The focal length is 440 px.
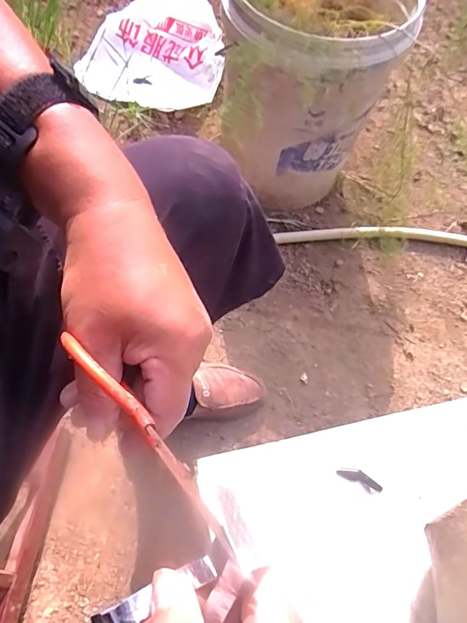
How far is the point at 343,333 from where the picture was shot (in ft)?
2.824

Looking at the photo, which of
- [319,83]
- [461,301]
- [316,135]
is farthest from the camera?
[461,301]

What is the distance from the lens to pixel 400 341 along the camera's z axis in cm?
86.5

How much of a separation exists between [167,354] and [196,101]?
988 millimetres

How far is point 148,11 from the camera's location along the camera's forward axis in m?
1.156

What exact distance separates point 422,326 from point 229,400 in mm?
418

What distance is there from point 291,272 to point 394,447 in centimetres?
55.4

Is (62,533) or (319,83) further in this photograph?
(319,83)

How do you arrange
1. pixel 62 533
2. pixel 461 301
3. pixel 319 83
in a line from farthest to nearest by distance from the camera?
pixel 461 301
pixel 319 83
pixel 62 533

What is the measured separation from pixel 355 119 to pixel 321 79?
0.372 ft

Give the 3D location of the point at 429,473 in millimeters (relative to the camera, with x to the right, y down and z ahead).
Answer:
(169, 144, 388)

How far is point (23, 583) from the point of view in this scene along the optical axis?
579mm

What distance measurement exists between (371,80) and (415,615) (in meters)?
0.696

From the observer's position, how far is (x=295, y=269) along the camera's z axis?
3.000ft

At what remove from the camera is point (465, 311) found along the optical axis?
908 millimetres

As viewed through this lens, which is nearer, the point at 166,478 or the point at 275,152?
the point at 166,478

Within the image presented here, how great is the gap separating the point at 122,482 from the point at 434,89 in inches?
46.15

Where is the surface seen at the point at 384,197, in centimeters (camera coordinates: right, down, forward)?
(31.8, -23.6, 101.0)

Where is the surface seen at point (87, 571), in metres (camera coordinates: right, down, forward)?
(-0.223, 0.397, 0.621)

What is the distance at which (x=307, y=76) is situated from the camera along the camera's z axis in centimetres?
70.5

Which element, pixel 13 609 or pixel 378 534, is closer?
pixel 378 534

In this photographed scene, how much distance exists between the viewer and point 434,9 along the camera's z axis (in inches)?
51.94

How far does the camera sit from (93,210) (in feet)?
0.745
